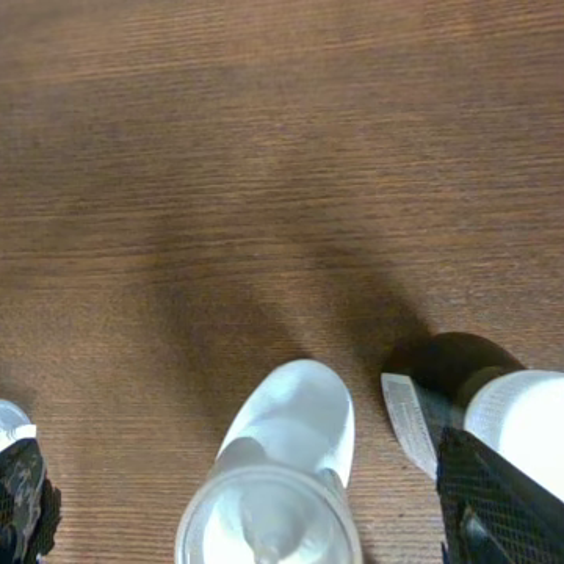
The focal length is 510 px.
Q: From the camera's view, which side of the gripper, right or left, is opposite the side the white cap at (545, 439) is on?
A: left
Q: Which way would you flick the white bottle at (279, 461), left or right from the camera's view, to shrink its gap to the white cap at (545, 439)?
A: right
